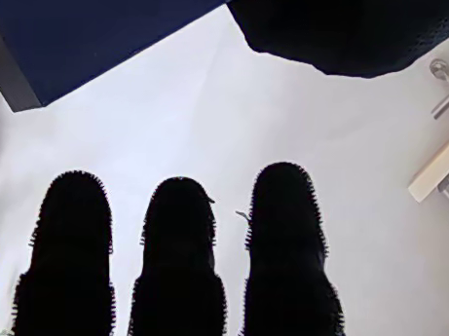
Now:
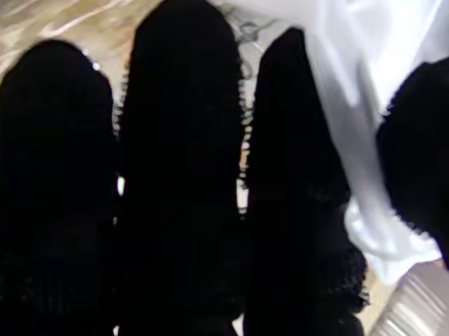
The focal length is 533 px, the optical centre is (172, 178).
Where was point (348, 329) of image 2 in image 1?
on the gripper
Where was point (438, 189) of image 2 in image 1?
on the gripper
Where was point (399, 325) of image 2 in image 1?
out of view
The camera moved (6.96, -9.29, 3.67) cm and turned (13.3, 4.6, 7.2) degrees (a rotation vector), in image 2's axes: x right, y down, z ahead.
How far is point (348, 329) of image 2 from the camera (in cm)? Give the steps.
Match in image 1: it moves with the camera, so can't triangulate
Estimated depth ≈ 9.4 cm
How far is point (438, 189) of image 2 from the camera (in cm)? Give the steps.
Match in image 1: it moves with the camera, so can't triangulate
Estimated depth ≈ 7.4 cm
